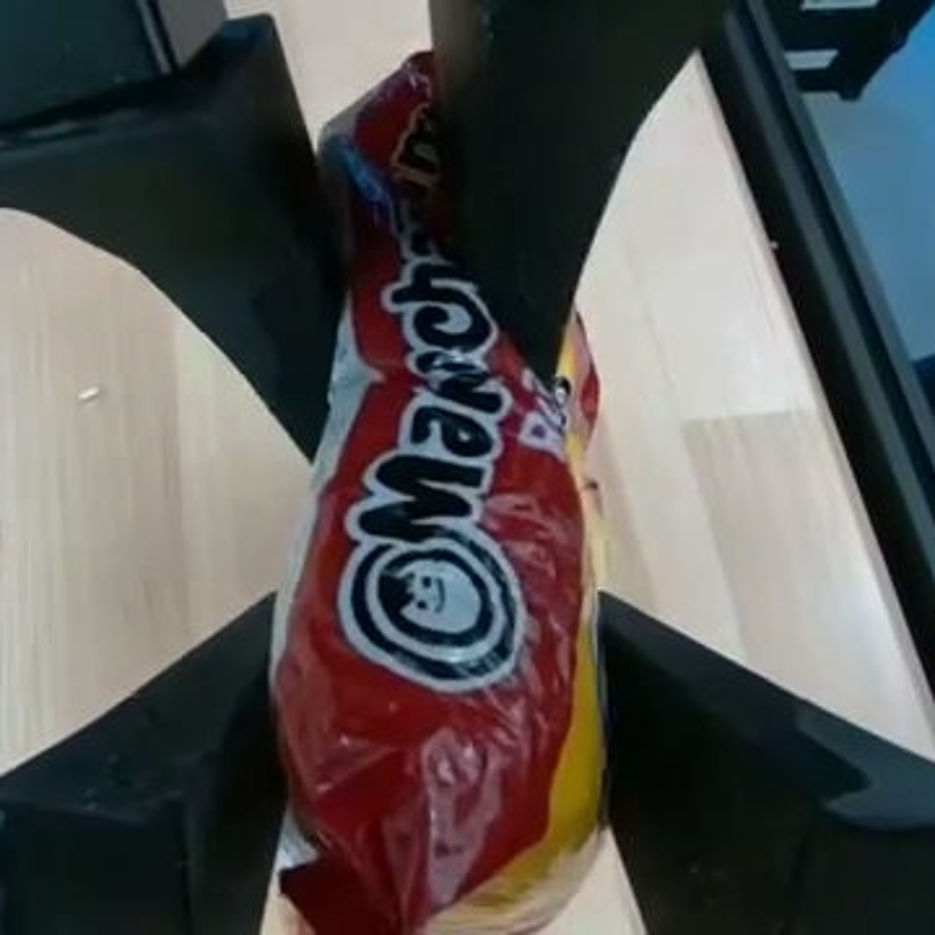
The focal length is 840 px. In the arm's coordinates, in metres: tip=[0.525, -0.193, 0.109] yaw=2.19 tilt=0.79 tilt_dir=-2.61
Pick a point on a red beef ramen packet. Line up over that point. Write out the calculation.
Red beef ramen packet: pixel (437, 689)
Where the gripper would land: (433, 622)
Offset right in the image: about -0.007 m
Offset up in the image: about -0.016 m
Image right, in the arm's axes = (cos(yaw), sin(yaw)) = (cos(2.19), sin(2.19)) = (-0.580, 0.814)
Image up, in the arm's axes = (-sin(yaw), cos(yaw)) = (-0.814, -0.580)
Move = offset right * image right + offset up * image up = -0.007 * (-0.580, 0.814) + (-0.016) * (-0.814, -0.580) = (0.017, 0.004) m
New position = tip + move = (0.525, -0.193) + (0.017, 0.004) = (0.542, -0.189) m
Length of the move = sqrt(0.017^2 + 0.004^2) = 0.017 m
Lined up already (within 0.02 m)? 0.017 < 0.02, so yes
